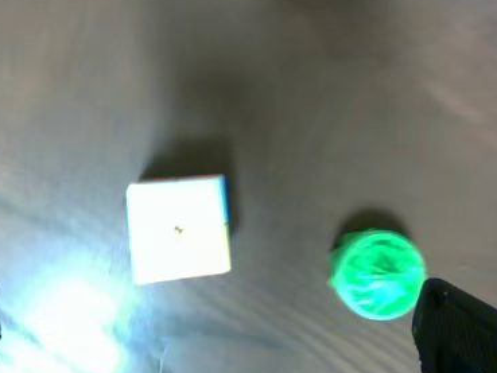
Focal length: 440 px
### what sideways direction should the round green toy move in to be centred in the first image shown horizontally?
left

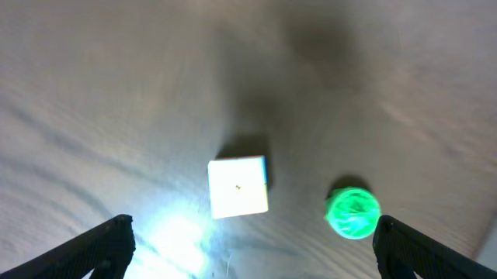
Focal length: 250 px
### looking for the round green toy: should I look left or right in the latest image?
right

